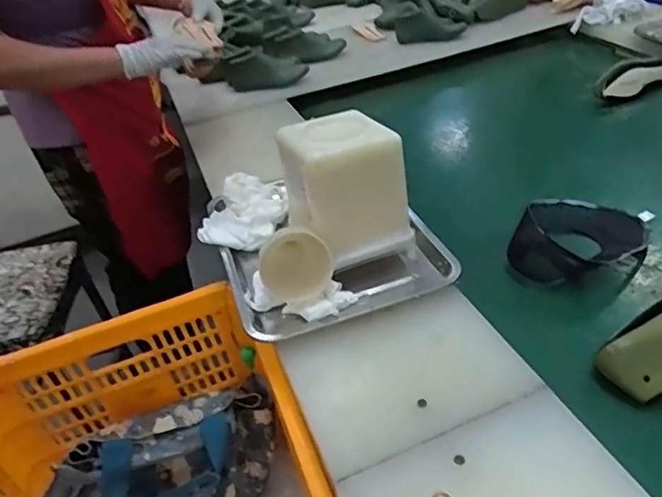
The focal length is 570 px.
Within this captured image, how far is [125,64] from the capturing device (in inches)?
42.07

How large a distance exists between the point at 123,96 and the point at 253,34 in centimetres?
57.2

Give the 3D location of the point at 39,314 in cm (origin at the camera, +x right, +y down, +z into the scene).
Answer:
(-62.3, 14.2, 126.6)

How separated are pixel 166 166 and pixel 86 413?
68.2 cm

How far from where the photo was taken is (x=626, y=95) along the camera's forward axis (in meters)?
1.189

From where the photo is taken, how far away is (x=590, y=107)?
4.035 ft

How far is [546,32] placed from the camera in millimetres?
1591

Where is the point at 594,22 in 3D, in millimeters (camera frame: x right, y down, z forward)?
(738, -631, 1531)

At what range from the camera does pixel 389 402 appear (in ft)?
1.965

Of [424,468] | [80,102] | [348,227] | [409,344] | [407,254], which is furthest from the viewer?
[80,102]

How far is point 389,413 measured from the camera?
23.30 inches

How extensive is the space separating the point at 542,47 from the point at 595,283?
1076 mm

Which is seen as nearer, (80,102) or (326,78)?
(80,102)

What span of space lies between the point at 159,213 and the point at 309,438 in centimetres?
106.4

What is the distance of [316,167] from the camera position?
2.319 ft

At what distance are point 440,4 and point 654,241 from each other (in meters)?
1.078

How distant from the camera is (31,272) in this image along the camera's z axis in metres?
1.377

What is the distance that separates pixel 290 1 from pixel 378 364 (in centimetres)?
184.7

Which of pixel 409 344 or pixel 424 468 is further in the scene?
pixel 409 344

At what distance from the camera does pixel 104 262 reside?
1.500m

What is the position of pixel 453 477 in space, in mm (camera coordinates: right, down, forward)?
(115, 214, 522)

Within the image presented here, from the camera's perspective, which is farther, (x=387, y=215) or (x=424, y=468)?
(x=387, y=215)

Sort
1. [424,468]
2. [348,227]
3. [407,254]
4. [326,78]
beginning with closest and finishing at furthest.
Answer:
[424,468] < [348,227] < [407,254] < [326,78]
